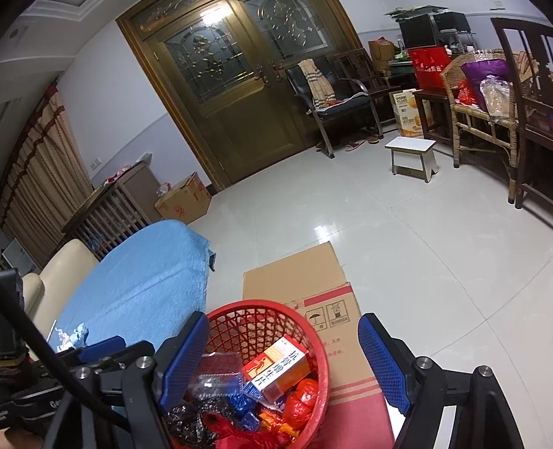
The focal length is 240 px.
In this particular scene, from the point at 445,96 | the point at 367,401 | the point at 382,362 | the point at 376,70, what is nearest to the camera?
the point at 382,362

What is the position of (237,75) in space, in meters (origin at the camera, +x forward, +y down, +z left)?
(2.146, -1.618, 0.415)

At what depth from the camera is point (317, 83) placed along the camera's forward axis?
6.797ft

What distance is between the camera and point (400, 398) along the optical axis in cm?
5.7

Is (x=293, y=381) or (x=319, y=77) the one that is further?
(x=319, y=77)

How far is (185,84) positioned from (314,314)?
8.667 ft

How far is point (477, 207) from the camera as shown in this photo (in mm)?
900

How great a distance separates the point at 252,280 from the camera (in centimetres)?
54.1

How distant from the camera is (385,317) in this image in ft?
2.492

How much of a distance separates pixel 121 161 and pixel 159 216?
95.9 centimetres

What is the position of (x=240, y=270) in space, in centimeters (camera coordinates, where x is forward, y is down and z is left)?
(139.4, 27.4, 21.6)

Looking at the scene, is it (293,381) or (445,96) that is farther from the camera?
(445,96)

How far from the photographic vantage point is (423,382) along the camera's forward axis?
0.183 ft

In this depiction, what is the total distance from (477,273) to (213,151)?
2.617m

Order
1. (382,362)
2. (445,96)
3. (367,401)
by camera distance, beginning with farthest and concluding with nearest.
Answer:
(445,96) → (367,401) → (382,362)

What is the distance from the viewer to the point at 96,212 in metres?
1.908

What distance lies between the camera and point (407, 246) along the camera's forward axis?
96.9cm

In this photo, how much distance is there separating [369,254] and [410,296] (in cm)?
31.4

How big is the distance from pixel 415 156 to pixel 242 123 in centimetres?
185.0

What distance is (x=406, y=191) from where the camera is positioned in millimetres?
1279

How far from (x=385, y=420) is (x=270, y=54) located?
9.218 feet

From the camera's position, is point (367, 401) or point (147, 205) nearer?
point (367, 401)

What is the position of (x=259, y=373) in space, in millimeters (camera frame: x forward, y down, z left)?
(258, 190, 23)
